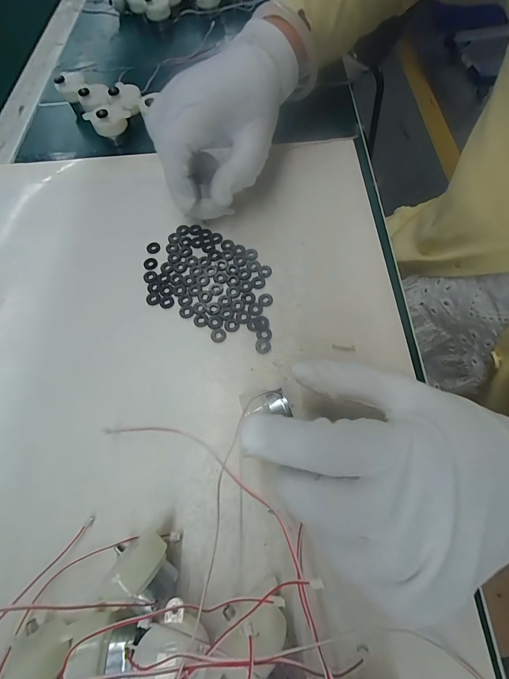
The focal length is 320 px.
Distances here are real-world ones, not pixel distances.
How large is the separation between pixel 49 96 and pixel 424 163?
191.4cm

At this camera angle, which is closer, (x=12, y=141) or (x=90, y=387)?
(x=90, y=387)

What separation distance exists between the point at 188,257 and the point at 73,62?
35.1cm

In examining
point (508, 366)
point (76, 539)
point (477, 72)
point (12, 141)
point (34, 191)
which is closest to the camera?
point (76, 539)

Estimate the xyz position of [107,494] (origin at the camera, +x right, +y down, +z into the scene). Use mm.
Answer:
(-85, 90, 185)

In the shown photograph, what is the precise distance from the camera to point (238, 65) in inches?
8.90

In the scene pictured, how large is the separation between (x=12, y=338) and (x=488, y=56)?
2.10 m

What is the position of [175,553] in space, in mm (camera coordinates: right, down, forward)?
(-42, 115, 172)

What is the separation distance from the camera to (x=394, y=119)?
155.9 cm

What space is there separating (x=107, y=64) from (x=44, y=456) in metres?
0.45

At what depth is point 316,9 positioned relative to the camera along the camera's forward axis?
238mm

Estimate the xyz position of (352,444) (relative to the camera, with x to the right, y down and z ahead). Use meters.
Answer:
(0.043, 0.046, 0.140)

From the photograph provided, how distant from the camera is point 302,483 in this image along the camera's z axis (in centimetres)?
14.5

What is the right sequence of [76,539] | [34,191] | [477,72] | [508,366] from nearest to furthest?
[76,539], [508,366], [34,191], [477,72]

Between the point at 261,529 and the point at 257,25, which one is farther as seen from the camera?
the point at 257,25

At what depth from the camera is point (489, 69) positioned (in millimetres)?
1398

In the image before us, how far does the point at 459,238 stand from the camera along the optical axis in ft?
0.77

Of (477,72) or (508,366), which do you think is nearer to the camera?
(508,366)

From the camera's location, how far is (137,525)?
0.18m

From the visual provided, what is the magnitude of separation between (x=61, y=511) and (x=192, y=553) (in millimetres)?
79

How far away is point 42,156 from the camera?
0.31m

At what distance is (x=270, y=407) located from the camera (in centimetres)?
17.7

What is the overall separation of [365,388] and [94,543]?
0.17 m
